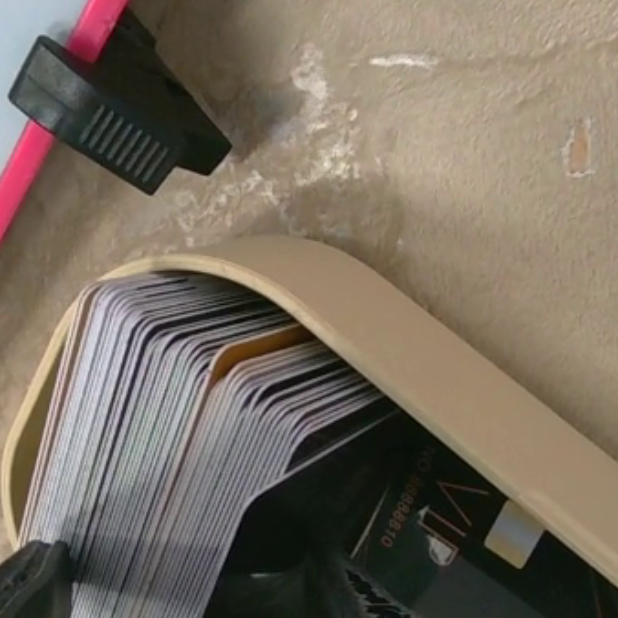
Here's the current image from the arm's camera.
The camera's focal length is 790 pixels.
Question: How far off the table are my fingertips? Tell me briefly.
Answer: The drop is 4.8 cm.

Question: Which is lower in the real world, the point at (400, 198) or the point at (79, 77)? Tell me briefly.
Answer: The point at (400, 198) is lower.

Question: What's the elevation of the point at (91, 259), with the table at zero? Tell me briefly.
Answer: Its height is 0.0 cm.

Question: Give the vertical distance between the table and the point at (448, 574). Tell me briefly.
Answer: Its height is 1.9 cm.

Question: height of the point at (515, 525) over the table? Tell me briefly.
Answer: It's 1.7 cm up.

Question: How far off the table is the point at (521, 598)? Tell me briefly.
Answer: Its height is 1.9 cm.

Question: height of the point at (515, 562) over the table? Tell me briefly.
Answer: It's 1.8 cm up.

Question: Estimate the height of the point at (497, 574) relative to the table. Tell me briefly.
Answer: Its height is 1.8 cm.

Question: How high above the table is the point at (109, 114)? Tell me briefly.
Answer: Its height is 3.7 cm.

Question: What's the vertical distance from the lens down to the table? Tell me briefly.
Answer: The camera is at 15.5 cm.

